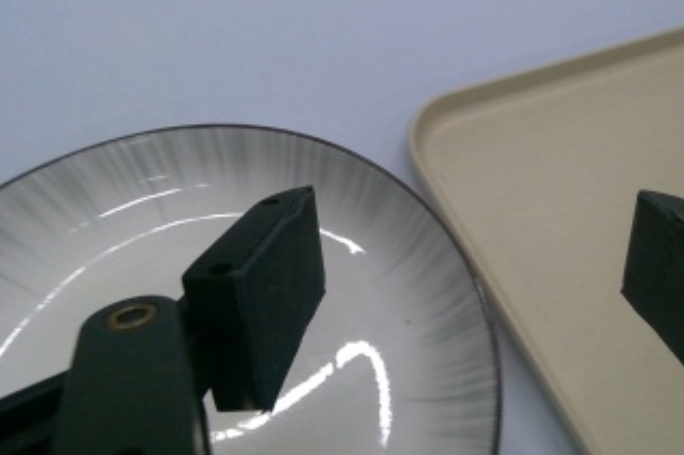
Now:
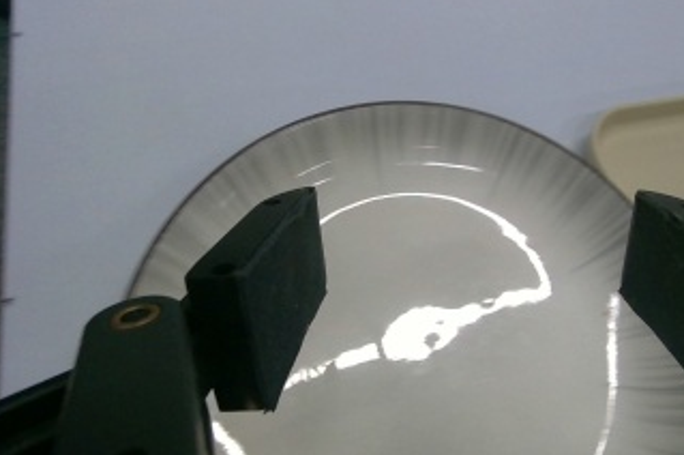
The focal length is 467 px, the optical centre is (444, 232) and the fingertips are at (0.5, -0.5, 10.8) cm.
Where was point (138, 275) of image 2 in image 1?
out of view
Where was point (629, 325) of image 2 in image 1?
[428, 332]
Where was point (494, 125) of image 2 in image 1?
[273, 140]
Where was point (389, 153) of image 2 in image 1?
[166, 181]
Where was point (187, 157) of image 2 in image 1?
out of view
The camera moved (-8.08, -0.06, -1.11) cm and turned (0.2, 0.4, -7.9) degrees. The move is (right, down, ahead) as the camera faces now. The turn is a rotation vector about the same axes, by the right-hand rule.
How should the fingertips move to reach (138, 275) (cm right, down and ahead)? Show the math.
In image 1: out of view, so can't triangulate
Depth ≈ 13.1 cm
Right of the camera = (x - centre x) * depth / focal length = (138 - 444) * 13.1 / 467 = -8.6 cm
Down from the camera = (y - centre y) * depth / focal length = (275 - 232) * 13.1 / 467 = 1.2 cm
Offset = (right, down, depth) - fingertips = (-8.6, 1.2, 13.1) - (0.5, -0.5, 10.8) = (-9.1, 1.7, 2.3) cm
Would the fingertips close on that exact spot? no
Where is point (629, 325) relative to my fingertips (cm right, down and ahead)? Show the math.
In image 1: (428, 332)
Lens distortion: small
With the camera's turn undone = (428, 332) rotated by (-0.2, -0.4, 7.9) degrees = (411, 330)
Shift in x = 411 - 629 = -218 px
Pixels from centre = 411 - 444 = -33 px
Depth = (focal length * move right - pixels from centre * move ahead) / shift = (467 * (-8.08) - (-33) * (-1.11)) / (-218) = (-3773.36 - 36.63) / (-218) = -3809.99 / (-218) = 17.5 cm
Right of the camera = (x - centre x) * depth / focal length = (629 - 444) * 17.5 / 467 = 6.9 cm
Down from the camera = (y - centre y) * depth / focal length = (325 - 232) * 17.5 / 467 = 3.5 cm
Offset = (right, down, depth) - fingertips = (6.9, 3.5, 17.5) - (0.5, -0.5, 10.8) = (6.4, 4.0, 6.7) cm
Would the fingertips close on that exact spot? no
